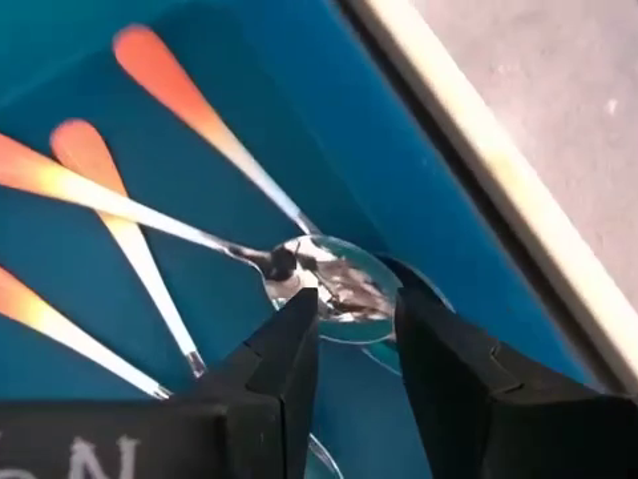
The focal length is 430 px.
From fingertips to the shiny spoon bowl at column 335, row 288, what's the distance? 4.0 centimetres.
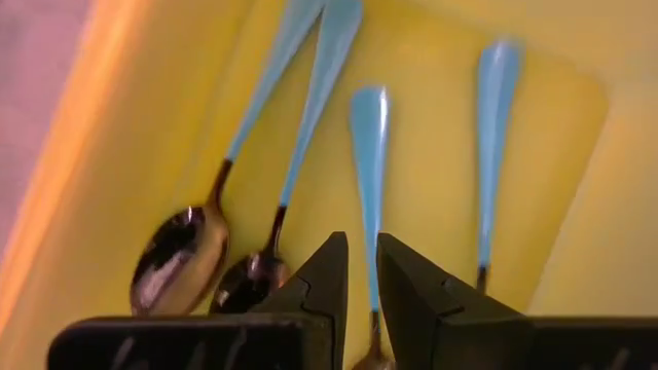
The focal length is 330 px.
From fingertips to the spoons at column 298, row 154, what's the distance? 5.7 centimetres.
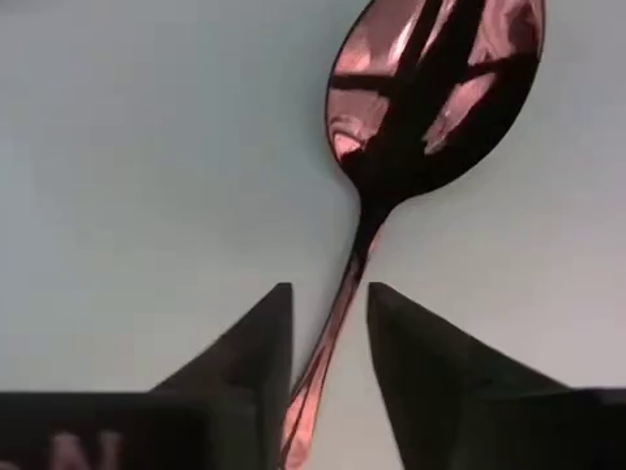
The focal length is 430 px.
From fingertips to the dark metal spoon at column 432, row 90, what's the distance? 5.5 centimetres.
